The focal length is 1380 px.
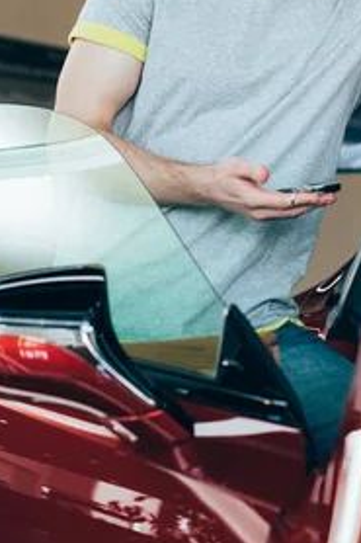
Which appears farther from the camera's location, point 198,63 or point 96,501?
point 198,63

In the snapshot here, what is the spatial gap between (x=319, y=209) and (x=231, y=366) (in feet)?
1.93

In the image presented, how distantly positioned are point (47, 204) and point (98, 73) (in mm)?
545

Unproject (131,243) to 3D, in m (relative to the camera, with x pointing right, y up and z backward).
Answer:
(-0.04, 0.03, -1.27)

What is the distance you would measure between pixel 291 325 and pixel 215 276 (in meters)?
0.12

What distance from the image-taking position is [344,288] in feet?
5.46

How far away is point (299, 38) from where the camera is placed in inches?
70.8

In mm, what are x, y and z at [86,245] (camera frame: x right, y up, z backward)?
(-86, 25, -1280)

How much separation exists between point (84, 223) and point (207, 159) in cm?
51

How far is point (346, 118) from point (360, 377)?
2.47 ft

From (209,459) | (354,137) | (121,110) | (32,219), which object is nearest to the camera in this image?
(209,459)

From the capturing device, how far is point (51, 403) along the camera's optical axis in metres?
1.09

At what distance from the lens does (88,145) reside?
1.27 meters

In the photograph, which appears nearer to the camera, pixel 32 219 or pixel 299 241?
pixel 32 219

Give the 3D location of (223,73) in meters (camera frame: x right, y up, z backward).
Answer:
(0.05, 0.26, -1.77)

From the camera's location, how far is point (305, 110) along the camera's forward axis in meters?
1.77

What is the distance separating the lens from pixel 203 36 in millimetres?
1788

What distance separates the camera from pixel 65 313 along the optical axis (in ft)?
3.45

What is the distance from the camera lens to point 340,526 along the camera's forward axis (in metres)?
0.95

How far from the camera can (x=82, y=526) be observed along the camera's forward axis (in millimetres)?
1108

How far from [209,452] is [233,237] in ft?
2.15

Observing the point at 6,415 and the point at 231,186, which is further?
the point at 231,186

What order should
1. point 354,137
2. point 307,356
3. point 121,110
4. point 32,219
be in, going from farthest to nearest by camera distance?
point 354,137 → point 121,110 → point 307,356 → point 32,219
